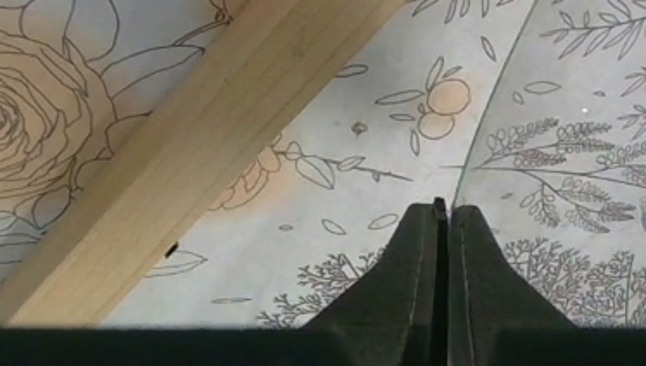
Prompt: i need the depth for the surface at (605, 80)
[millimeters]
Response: 165

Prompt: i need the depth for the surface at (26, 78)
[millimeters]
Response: 143

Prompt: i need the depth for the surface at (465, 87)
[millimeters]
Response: 160

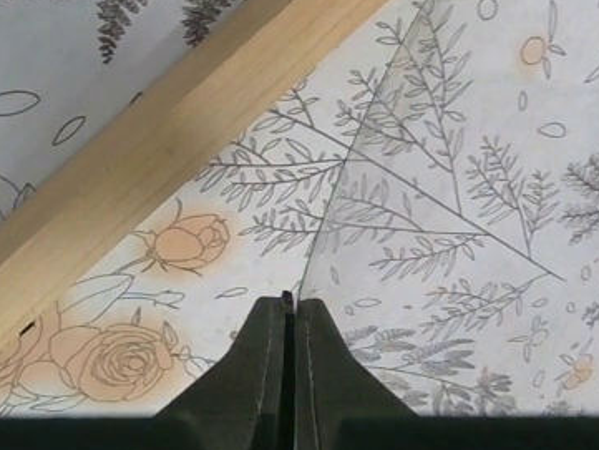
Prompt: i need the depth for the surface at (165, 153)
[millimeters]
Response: 153

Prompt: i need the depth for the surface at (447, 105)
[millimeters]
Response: 192

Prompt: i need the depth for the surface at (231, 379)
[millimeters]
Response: 96

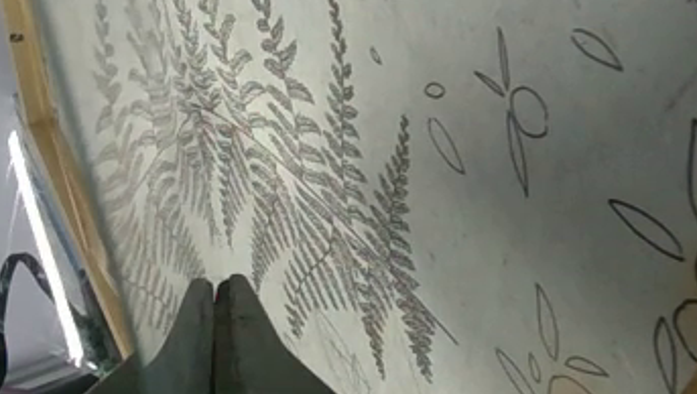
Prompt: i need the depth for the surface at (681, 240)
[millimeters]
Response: 96

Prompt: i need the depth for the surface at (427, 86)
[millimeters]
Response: 130

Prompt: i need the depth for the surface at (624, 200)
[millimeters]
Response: 102

